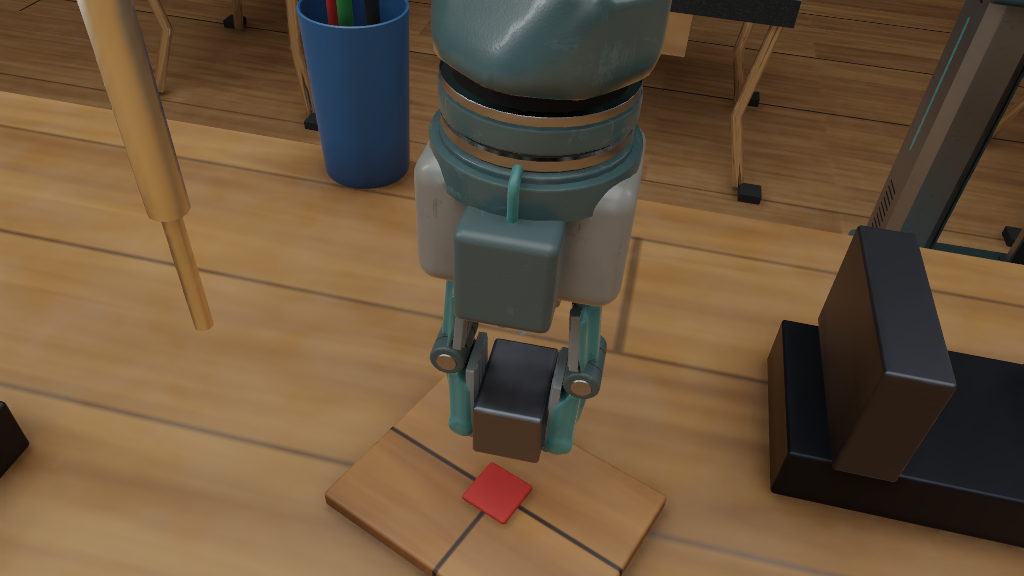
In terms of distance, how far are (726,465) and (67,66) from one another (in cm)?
246.4

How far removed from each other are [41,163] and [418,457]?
0.417 meters

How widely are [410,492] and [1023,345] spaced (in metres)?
0.401

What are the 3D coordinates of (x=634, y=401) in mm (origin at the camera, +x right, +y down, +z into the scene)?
(71, 66, 444)

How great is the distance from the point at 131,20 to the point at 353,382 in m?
0.246

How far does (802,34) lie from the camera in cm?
270.9

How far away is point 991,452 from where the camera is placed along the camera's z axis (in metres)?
0.384

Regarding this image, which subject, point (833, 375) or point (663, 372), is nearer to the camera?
point (833, 375)

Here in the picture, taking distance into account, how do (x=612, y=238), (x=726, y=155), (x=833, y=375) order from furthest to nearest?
(x=726, y=155)
(x=833, y=375)
(x=612, y=238)

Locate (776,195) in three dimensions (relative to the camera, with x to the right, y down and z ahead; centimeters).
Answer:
(66.7, -23.3, 194.0)

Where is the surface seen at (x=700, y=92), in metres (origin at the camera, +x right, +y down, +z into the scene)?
(0.574, -0.595, 2.341)

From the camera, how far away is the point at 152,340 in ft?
1.515

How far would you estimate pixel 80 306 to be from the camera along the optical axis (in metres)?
0.481

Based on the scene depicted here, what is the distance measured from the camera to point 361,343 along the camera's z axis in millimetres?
468

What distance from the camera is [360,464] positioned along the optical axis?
39.1cm

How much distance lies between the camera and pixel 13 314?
0.473 meters

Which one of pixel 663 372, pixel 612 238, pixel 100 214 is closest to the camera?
pixel 612 238

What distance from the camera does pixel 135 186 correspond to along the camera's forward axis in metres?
0.579

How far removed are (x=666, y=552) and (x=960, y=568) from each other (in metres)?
0.144

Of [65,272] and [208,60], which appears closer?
[65,272]

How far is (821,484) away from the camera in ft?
1.269

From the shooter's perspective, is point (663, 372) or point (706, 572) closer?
point (706, 572)

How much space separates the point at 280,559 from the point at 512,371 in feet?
0.474
